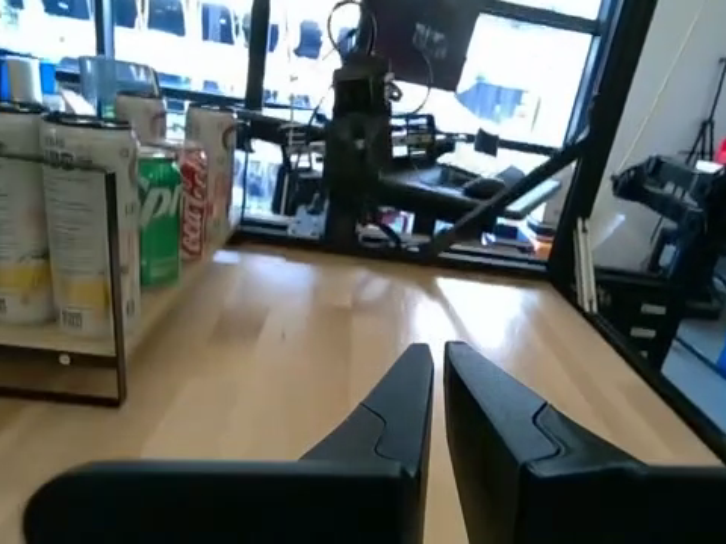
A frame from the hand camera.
<question>Between the surface at (626,405) and the surface at (218,269), which is further from where the shot was taken?</question>
<answer>the surface at (218,269)</answer>
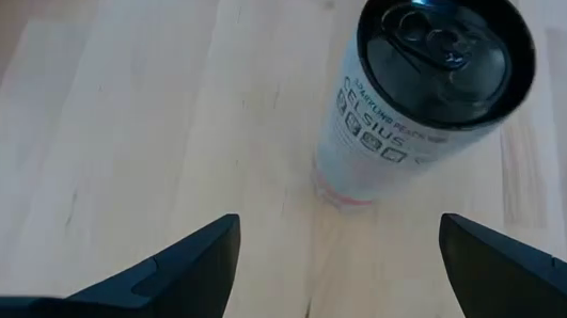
<question>Between the surface at (352,217) and the surface at (34,20), which is further from where the shot was taken?</question>
<answer>the surface at (34,20)</answer>
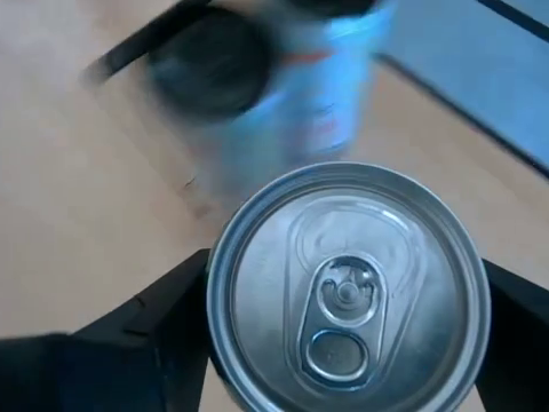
<question>Between the surface at (534,167) and the surface at (48,86), which is further from where the shot was taken?</question>
<answer>the surface at (48,86)</answer>
